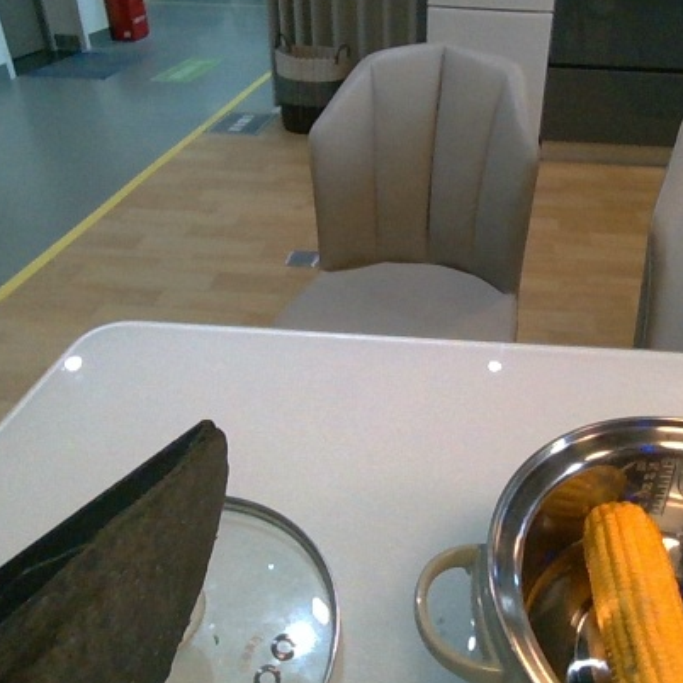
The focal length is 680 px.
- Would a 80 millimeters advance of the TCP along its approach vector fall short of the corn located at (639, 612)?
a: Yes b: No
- a: Yes
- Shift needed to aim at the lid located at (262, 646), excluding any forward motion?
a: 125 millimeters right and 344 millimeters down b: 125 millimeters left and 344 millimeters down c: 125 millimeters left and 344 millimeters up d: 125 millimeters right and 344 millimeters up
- b: 125 millimeters left and 344 millimeters down
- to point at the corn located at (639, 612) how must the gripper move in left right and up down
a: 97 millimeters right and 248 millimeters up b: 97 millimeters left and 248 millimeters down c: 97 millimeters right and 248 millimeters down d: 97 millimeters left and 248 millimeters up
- c: 97 millimeters right and 248 millimeters down
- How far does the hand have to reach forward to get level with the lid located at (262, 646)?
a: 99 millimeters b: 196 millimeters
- b: 196 millimeters
